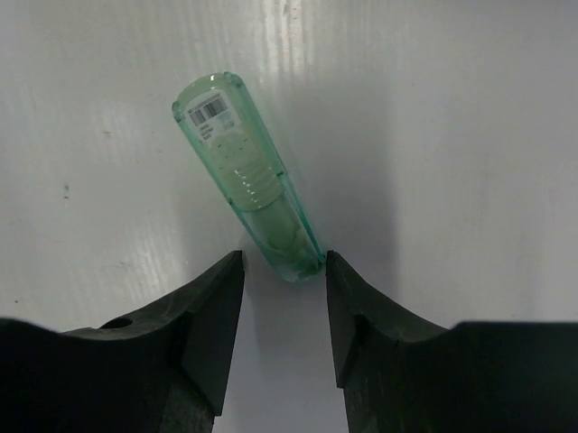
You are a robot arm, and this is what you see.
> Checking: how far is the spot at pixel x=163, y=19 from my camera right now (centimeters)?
12.2
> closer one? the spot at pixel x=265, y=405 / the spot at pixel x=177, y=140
spot at pixel x=177, y=140
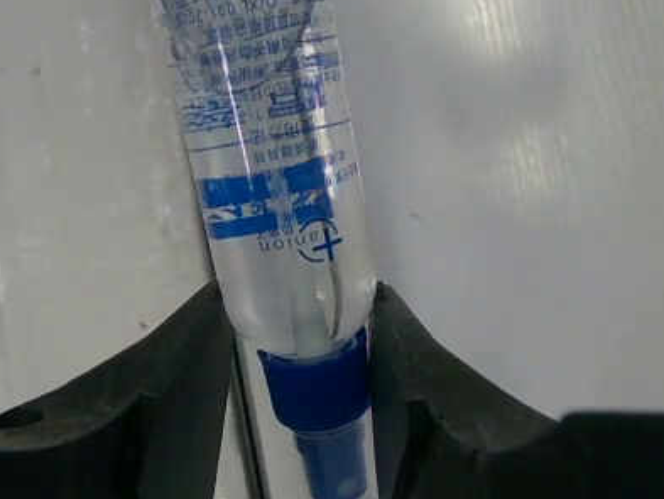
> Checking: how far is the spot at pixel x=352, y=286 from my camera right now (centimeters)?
12.9
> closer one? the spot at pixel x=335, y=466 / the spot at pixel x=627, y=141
spot at pixel x=335, y=466
